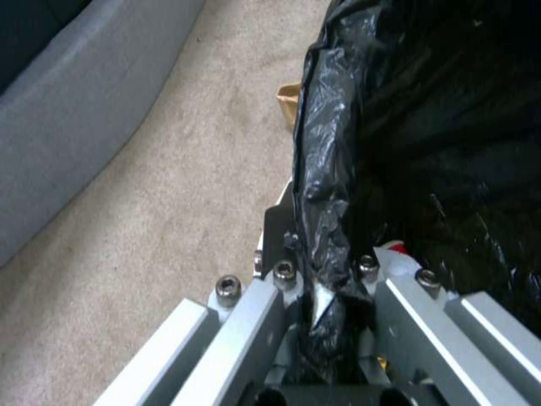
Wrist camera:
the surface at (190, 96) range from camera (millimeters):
615
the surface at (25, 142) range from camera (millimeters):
412
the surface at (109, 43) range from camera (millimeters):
469
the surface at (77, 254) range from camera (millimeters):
474
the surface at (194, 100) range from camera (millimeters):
609
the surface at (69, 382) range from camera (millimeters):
388
